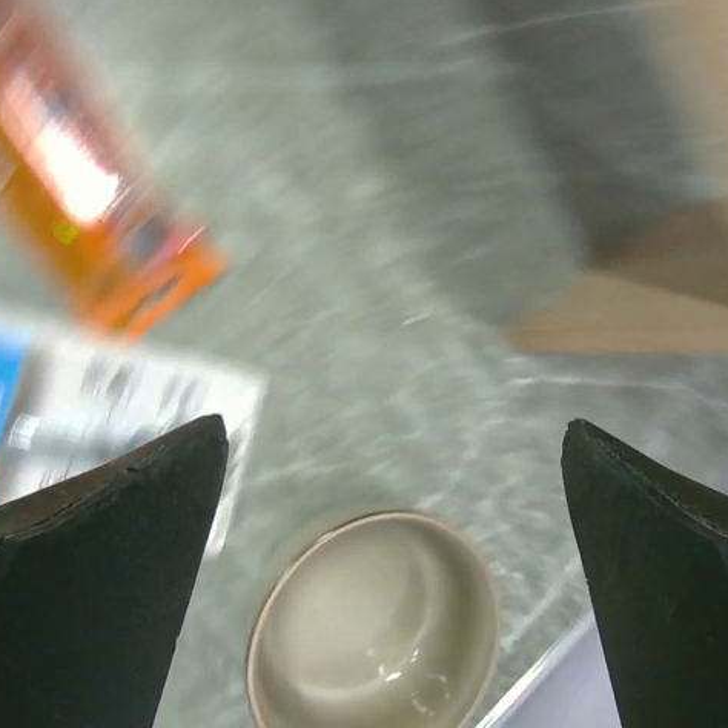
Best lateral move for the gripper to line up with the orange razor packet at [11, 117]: left.
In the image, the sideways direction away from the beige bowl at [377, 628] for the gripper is right.
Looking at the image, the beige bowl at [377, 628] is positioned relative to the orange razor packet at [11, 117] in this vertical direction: down.
